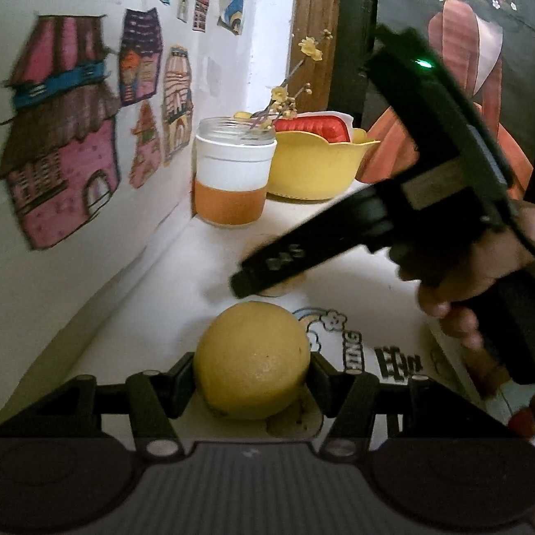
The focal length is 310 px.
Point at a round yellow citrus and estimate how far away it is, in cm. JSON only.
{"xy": [251, 360], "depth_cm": 11.9}
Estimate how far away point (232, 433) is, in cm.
14.2
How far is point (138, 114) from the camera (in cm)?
15.6
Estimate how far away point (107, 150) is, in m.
0.141
